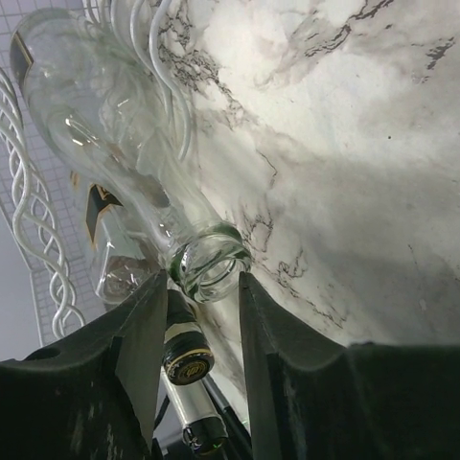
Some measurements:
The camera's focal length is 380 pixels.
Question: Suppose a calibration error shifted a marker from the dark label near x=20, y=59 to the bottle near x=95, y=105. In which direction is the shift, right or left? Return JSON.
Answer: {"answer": "right"}

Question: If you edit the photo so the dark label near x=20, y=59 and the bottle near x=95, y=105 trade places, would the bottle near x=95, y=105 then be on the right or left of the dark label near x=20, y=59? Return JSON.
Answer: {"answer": "left"}

